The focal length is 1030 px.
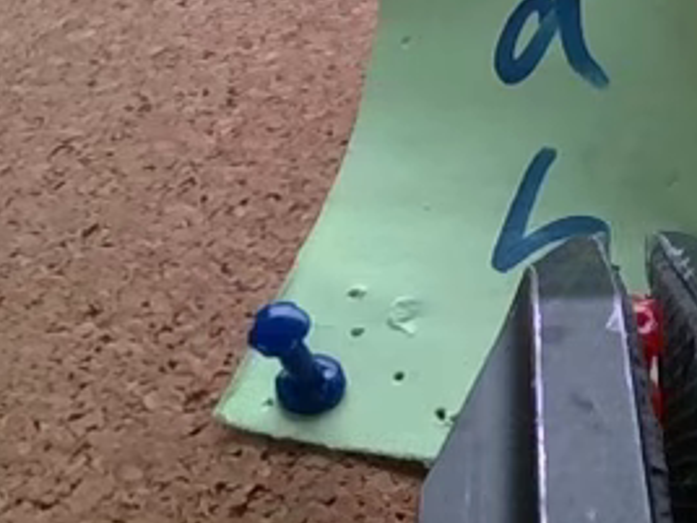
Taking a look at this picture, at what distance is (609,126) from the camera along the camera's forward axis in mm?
117

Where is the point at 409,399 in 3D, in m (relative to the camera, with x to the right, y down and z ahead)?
(0.007, 0.015, 0.109)

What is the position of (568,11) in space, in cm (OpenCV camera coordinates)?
(2.7, -3.1, 12.2)

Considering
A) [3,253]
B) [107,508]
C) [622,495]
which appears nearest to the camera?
[622,495]

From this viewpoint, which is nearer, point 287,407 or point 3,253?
point 287,407

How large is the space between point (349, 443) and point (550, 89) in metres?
0.05

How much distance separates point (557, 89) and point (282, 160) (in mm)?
40

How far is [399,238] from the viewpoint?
0.12 m

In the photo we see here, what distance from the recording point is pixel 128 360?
12.3cm

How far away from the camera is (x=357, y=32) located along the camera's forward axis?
15.7 centimetres

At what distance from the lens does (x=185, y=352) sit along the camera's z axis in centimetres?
12.2

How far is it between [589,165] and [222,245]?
47 millimetres

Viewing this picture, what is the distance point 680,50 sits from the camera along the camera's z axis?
0.366 ft

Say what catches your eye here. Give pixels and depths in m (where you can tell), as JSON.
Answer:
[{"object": "red pushpin", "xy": [643, 329]}, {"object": "green note", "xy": [534, 154], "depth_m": 0.123}]

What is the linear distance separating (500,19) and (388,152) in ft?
0.07

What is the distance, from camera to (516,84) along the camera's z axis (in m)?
0.13

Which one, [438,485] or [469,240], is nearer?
[438,485]

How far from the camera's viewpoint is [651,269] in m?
0.10
